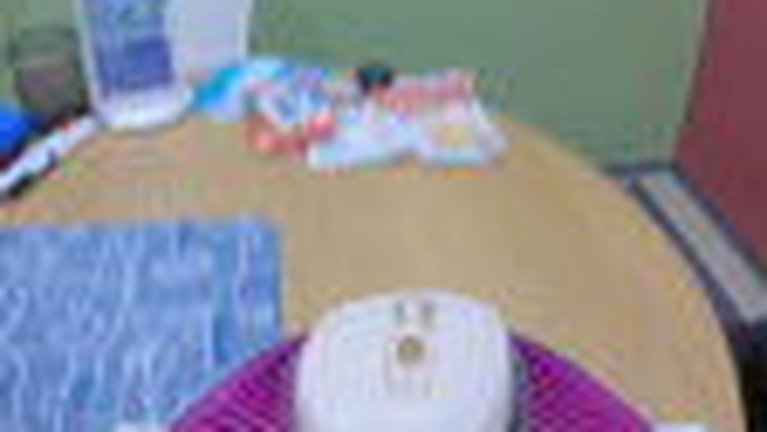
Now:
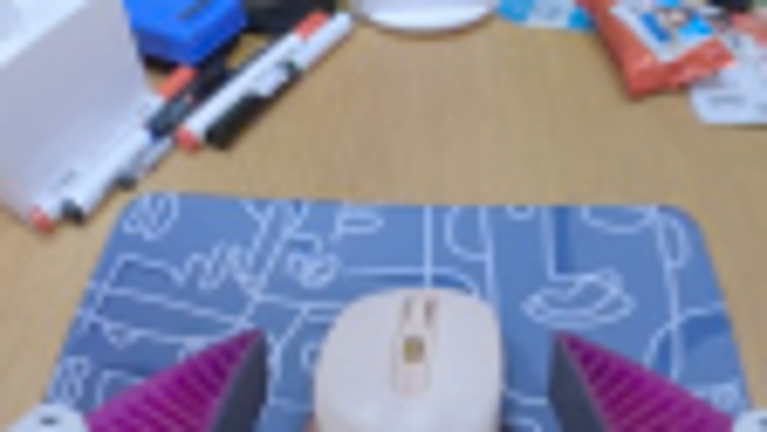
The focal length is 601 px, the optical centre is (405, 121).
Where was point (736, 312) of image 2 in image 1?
[287, 274]
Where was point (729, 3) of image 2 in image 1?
[371, 82]
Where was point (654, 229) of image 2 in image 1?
[240, 227]
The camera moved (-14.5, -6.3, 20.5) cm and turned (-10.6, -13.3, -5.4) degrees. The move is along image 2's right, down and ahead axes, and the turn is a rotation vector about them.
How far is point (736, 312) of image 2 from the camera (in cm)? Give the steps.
In image 1: (287, 274)
Lens distortion: too large to triangulate
Depth by eye: about 23.9 cm
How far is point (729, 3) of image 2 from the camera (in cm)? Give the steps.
In image 1: (371, 82)
Lens distortion: too large to triangulate
Depth by eye: about 44.1 cm
